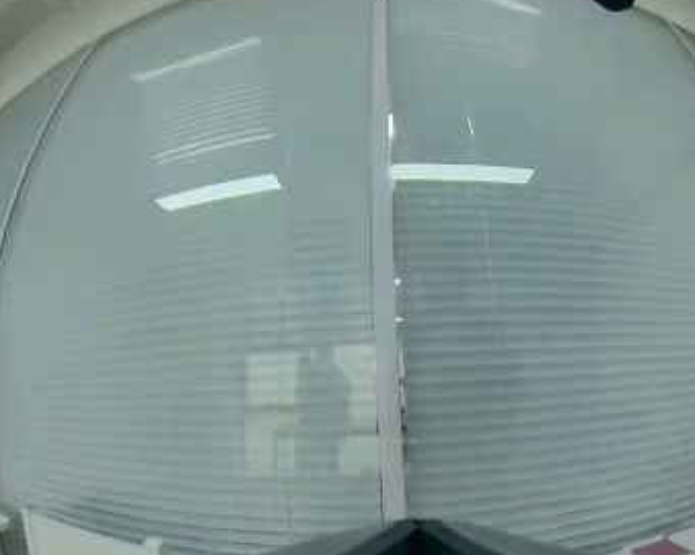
Please verify whether the lens is less than 30 cm from the spot at pixel (430,247). (yes/no) no
Please verify whether the lens is less than 20 cm from the spot at pixel (605,99). (yes/no) no
Please verify whether the lens is less than 27 cm from the spot at pixel (173,508). (yes/no) no
